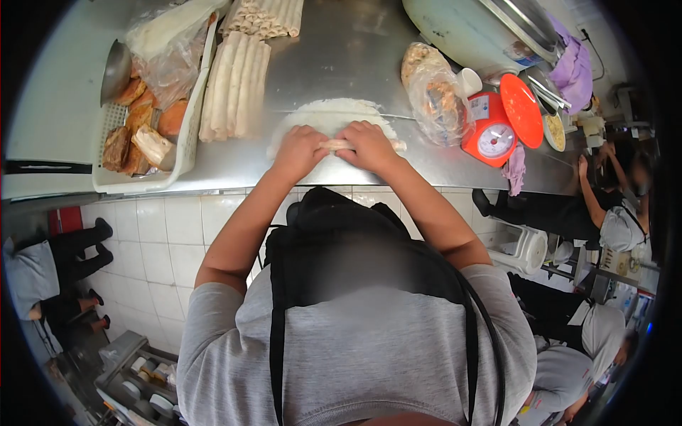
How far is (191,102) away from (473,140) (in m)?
0.561

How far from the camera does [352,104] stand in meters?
0.398

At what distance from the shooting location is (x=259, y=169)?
1.317 ft

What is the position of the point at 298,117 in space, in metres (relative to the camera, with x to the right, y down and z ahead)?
(-0.067, -0.179, 0.387)

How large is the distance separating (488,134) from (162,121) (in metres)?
0.713

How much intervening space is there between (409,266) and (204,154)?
0.399 m

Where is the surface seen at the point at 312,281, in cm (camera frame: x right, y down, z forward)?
(-1.8, 6.2, 18.4)

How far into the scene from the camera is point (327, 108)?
0.390 m

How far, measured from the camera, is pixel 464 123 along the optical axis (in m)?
0.424

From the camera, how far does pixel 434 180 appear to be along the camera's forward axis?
441 millimetres

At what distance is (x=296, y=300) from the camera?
0.559ft

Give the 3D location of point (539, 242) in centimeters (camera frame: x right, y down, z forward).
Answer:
(120.5, 18.3, 83.4)

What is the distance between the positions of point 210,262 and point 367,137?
0.312 metres

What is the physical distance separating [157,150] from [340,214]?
14.17 inches

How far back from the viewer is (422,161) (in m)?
0.433

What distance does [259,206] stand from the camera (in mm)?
306

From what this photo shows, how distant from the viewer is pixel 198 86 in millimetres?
257

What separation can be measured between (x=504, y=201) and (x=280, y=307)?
1.630 meters
